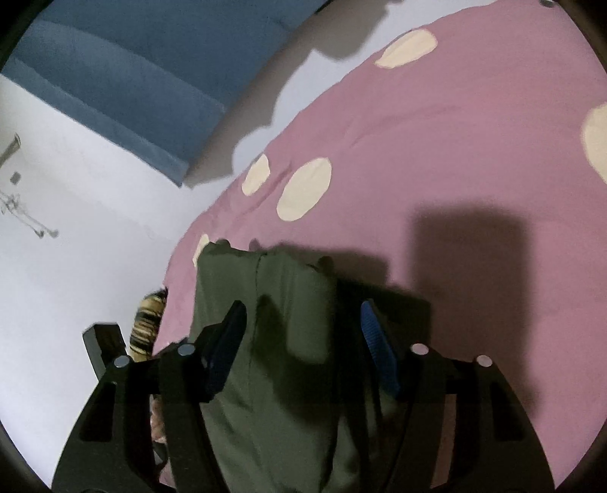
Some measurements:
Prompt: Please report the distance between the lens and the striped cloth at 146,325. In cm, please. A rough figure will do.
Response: 73 cm

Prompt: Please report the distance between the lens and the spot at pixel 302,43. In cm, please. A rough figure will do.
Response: 40 cm

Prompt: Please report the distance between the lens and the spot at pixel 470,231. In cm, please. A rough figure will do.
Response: 11 cm

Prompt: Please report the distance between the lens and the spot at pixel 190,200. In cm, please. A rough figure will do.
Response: 94 cm

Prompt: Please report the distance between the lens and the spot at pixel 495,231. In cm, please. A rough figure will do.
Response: 10 cm

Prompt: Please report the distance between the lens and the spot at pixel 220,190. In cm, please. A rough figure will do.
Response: 87 cm

